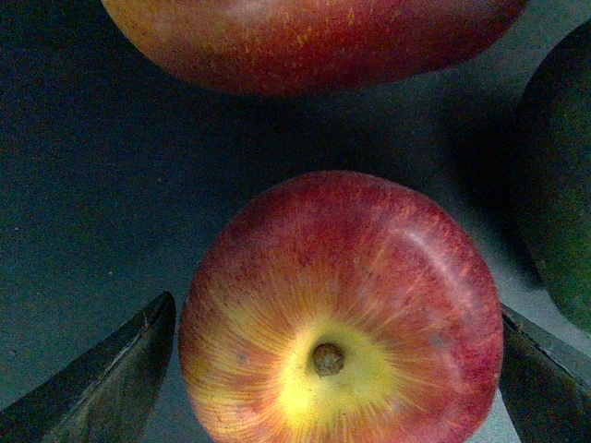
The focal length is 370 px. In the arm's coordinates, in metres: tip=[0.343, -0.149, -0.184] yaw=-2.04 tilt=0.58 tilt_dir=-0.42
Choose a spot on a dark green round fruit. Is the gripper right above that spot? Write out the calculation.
Dark green round fruit: at (563, 185)
Going straight down, the gripper lands at: (324, 308)
Gap right in the picture ≈ 0.055 m
Gap up in the picture ≈ 0.033 m
Picture right, in the arm's axes = (cos(yaw), sin(yaw)) = (cos(-2.04), sin(-2.04)) = (-0.452, -0.892)
Picture up, in the arm's axes = (-sin(yaw), cos(yaw)) = (0.892, -0.452)
Move = gap right × picture right + gap up × picture up = 0.055 × (-0.452, -0.892) + 0.033 × (0.892, -0.452) = (0.005, -0.064) m
New position = tip + move = (0.343, -0.149) + (0.005, -0.064) = (0.348, -0.213) m
Distance to move = √(0.005² + (-0.064)²) = 0.064 m
Lined up (within 0.02 m)? 0.064 ≥ 0.02, so no
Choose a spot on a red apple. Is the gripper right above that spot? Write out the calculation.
Red apple: at (370, 267)
Going straight down, the gripper lands at: (324, 308)
Gap right in the picture ≈ 0.007 m
Gap up in the picture ≈ 0.013 m
Picture right, in the arm's axes = (cos(yaw), sin(yaw)) = (cos(-2.04), sin(-2.04)) = (-0.452, -0.892)
Picture up, in the arm's axes = (-sin(yaw), cos(yaw)) = (0.892, -0.452)
Move = gap right × picture right + gap up × picture up = 0.007 × (-0.452, -0.892) + 0.013 × (0.892, -0.452) = (0.008, -0.012) m
New position = tip + move = (0.343, -0.149) + (0.008, -0.012) = (0.351, -0.161) m
Distance to move = √(0.008² + (-0.012)²) = 0.014 m
Lined up (within 0.02 m)? 0.014 < 0.02, so yes
